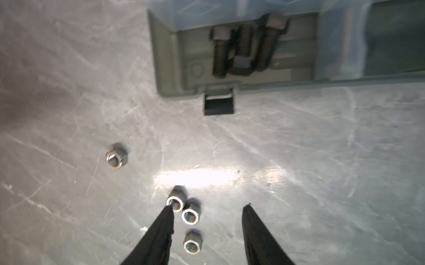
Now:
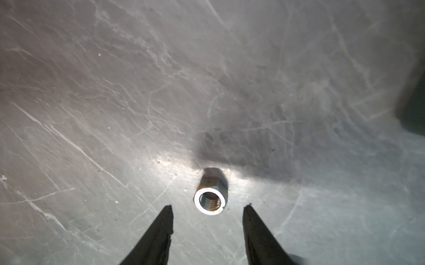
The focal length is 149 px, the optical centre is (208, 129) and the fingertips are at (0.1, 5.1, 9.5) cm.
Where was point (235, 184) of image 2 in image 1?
[129, 149]
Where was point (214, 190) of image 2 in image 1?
[112, 153]
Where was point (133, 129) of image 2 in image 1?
[71, 132]
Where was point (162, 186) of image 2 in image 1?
[95, 162]
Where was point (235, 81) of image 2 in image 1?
[108, 93]
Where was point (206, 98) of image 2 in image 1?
[99, 105]
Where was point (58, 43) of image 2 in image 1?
[25, 97]
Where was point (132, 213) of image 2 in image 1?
[85, 187]
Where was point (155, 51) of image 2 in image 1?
[69, 88]
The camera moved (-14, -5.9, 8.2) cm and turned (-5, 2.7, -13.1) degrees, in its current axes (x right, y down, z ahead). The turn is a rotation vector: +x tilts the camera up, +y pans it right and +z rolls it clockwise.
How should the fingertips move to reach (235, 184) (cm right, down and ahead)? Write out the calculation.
In image 1: (129, 149)
Lens distortion: small
Corrected for the turn = (129, 149) rotated by (5, -2.7, 13.1) degrees = (119, 117)
Shift in x = 119 - 235 = -116 px
Pixels from centre = 119 - 208 = -89 px
Depth = (focal length * move right - pixels from centre * move ahead) / shift = (149 * (-14) - (-89) * 8.2) / (-116) = (-2086 - (-729.8)) / (-116) = -1356.2 / (-116) = 11.7 cm
Right of the camera ~ 2.1 cm
Down from the camera ~ 4.0 cm
Offset = (right, down, depth) - fingertips = (2.1, 4.0, 11.7) - (0.1, 5.1, 9.5) = (2.0, -1.1, 2.2) cm
Between the fingers? no
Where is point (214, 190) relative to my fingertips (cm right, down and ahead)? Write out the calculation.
In image 1: (112, 153)
Lens distortion: small
Corrected for the turn = (112, 153) rotated by (5, -2.7, 13.1) degrees = (101, 117)
Shift in x = 101 - 214 = -113 px
Pixels from centre = 101 - 208 = -107 px
Depth = (focal length * move right - pixels from centre * move ahead) / shift = (149 * (-14) - (-107) * 8.2) / (-113) = (-2086 - (-877.4)) / (-113) = -1208.6 / (-113) = 10.7 cm
Right of the camera ~ 0.4 cm
Down from the camera ~ 4.1 cm
Offset = (right, down, depth) - fingertips = (0.4, 4.1, 10.7) - (0.1, 5.1, 9.5) = (0.3, -1.0, 1.2) cm
Between the fingers? maybe
